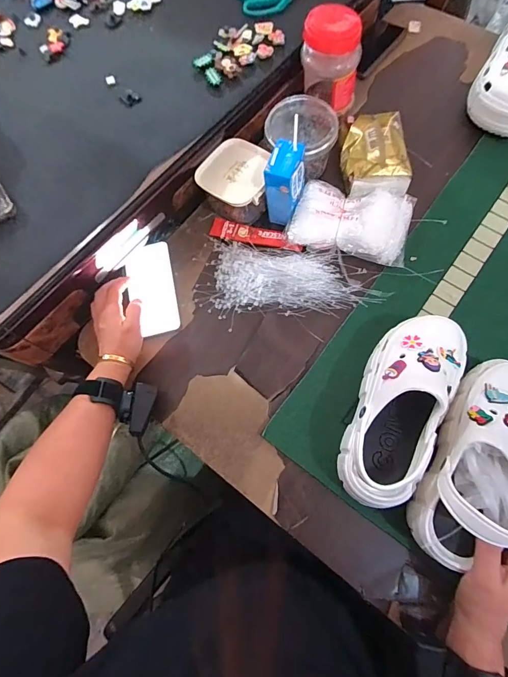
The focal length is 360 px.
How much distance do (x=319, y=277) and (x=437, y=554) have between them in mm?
390

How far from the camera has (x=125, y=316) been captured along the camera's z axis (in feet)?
1.697

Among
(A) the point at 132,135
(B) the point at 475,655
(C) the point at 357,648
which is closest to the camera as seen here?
(B) the point at 475,655

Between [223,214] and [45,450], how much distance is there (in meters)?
0.438

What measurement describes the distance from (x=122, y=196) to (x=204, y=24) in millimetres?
347

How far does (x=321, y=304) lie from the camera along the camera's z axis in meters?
0.547

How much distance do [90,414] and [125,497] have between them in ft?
0.958

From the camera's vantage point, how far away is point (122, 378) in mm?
498

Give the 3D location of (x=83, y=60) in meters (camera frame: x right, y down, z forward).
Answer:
(-0.267, -0.439, 0.628)

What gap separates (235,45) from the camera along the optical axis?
1.991 ft

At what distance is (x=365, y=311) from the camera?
53.4cm

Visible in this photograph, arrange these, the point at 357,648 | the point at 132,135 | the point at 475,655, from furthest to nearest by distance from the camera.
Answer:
1. the point at 132,135
2. the point at 357,648
3. the point at 475,655

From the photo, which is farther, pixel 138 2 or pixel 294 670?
pixel 138 2

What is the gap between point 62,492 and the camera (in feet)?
1.250

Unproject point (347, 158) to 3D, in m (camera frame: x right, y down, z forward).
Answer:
(0.158, -0.296, 0.606)

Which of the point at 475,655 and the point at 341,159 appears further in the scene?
the point at 341,159

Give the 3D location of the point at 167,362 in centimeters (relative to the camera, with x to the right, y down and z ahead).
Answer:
(-12.6, 3.9, 54.5)

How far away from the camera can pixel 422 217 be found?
1.913 feet

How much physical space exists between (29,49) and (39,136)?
20.3 cm

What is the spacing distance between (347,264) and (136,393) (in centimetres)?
37.1

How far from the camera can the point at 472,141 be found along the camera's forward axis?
626 mm

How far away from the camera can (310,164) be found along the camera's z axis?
612mm

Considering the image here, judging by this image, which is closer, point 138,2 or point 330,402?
point 330,402
